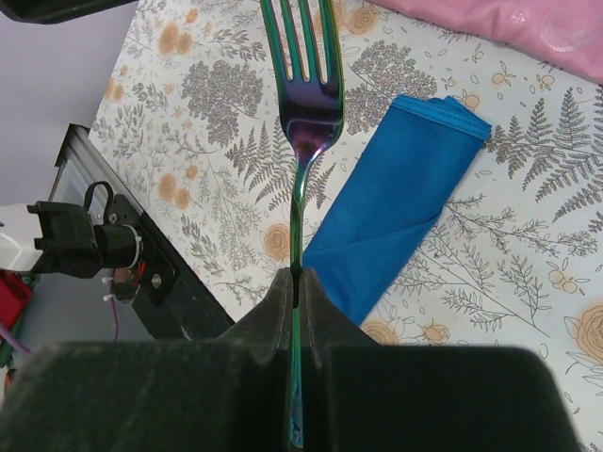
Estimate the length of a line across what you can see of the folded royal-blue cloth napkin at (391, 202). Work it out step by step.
Real size ≈ 8.7 cm
Edges: (349, 176), (431, 227)
Size in the image = sqrt((431 - 349)^2 + (227 - 176)^2) = 97 px
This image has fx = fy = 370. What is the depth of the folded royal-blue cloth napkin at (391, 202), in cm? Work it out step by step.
Distance from the camera = focal length * real size / size in the image = 370 * 8.7 / 97 = 33.2 cm
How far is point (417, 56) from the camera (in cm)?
32.6
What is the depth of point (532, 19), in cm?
26.3
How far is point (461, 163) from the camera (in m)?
0.282
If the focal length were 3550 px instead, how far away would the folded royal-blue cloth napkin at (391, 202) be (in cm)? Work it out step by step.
Distance from the camera = focal length * real size / size in the image = 3550 * 8.7 / 97 = 318.4 cm
